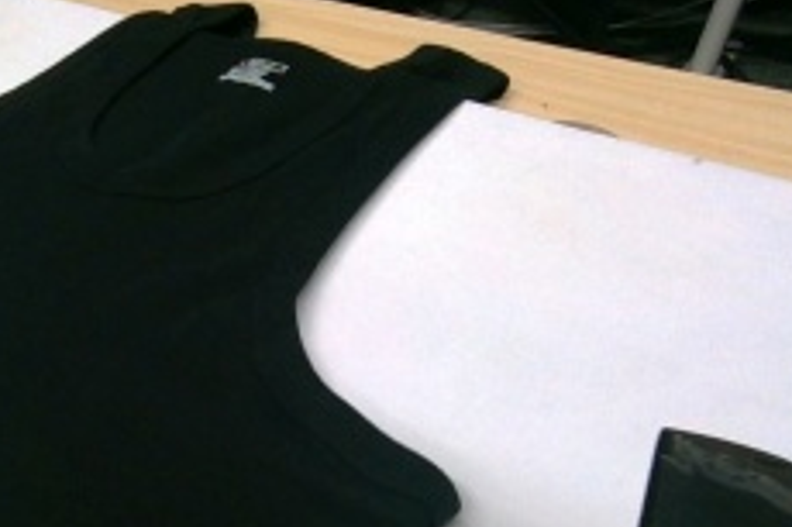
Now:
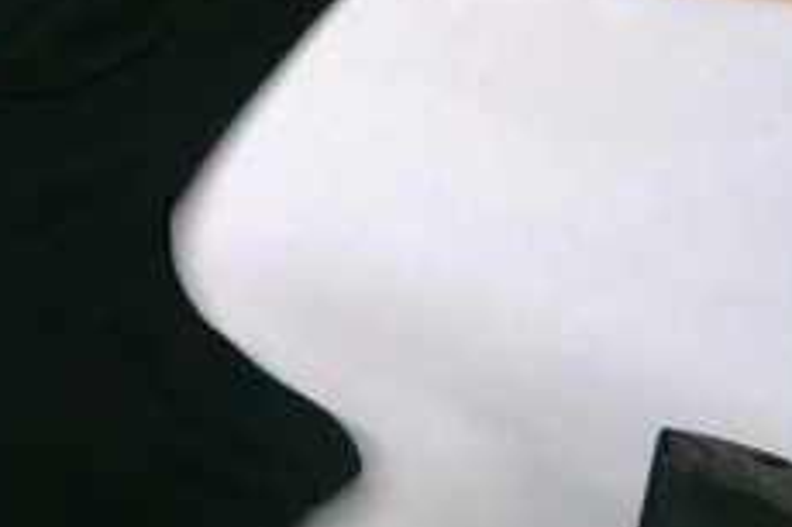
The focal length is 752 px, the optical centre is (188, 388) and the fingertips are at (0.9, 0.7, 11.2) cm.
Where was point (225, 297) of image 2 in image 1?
[345, 372]
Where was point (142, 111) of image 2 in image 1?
[267, 220]
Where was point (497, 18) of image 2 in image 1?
[553, 168]
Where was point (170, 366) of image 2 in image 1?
[305, 422]
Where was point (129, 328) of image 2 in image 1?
[268, 391]
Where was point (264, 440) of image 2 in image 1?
[384, 482]
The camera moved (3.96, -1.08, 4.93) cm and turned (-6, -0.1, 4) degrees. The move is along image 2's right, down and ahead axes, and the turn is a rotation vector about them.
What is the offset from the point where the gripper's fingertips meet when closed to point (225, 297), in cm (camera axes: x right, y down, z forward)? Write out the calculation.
Same point in image 1: (345, 372)
Lens distortion: small
Without the rotation = (345, 372) rotated by (6, 0.1, -4) degrees = (343, 282)
Disparity in x = 343 - 225 = 118 px
Pixels from centre = 343 - 188 = 155 px
Depth = (focal length * move right - pixels from centre * move ahead) / disparity = (752 * 3.96 - 155 * 4.93) / 118 = (2977.92 - 764.15) / 118 = 2213.77 / 118 = 18.8 cm
Right of the camera = (x - centre x) * depth / focal length = (225 - 188) * 18.8 / 752 = 0.9 cm
Down from the camera = (y - centre y) * depth / focal length = (297 - 388) * 18.8 / 752 = -2.3 cm
From the fingertips = (right, down, depth) - fingertips = (0.9, -2.3, 18.8) - (0.9, 0.7, 11.2) = (0.0, -3.0, 7.6) cm
Between the fingers? no
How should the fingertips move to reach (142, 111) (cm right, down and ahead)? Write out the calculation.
Same point in image 1: (267, 220)
Lens distortion: small
Without the rotation = (267, 220) rotated by (6, 0.1, -4) degrees = (256, 130)
Disparity in x = 256 - 142 = 114 px
Pixels from centre = 256 - 188 = 68 px
Depth = (focal length * move right - pixels from centre * move ahead) / disparity = (752 * 3.96 - 68 * 4.93) / 114 = (2977.92 - 335.24) / 114 = 2642.68 / 114 = 23.2 cm
Right of the camera = (x - centre x) * depth / focal length = (142 - 188) * 23.2 / 752 = -1.4 cm
Down from the camera = (y - centre y) * depth / focal length = (111 - 388) * 23.2 / 752 = -8.5 cm
From the fingertips = (right, down, depth) - fingertips = (-1.4, -8.5, 23.2) - (0.9, 0.7, 11.2) = (-2.3, -9.2, 12.0) cm
Between the fingers? no
